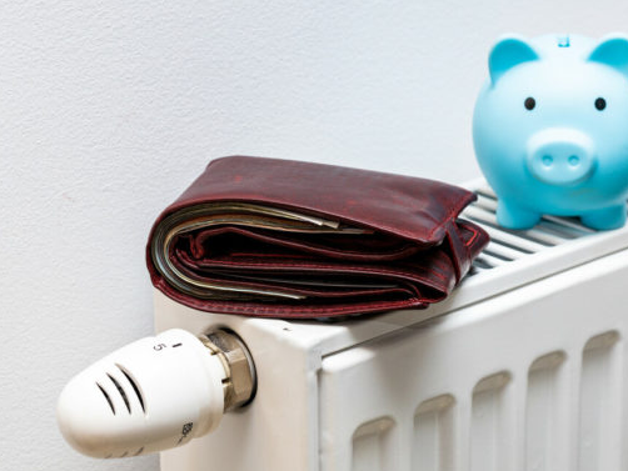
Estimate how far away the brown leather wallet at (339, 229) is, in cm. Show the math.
Endpoints: (152, 224), (476, 257)
Actual size ~ 14.6 cm
Size in pixels = sqrt((476 - 152)**2 + (257 - 224)**2) = 326 px
Focal length ~ 2390 px
Depth = focal length * actual size / size in pixels = 2390 * 14.6 / 326 = 107.0 cm
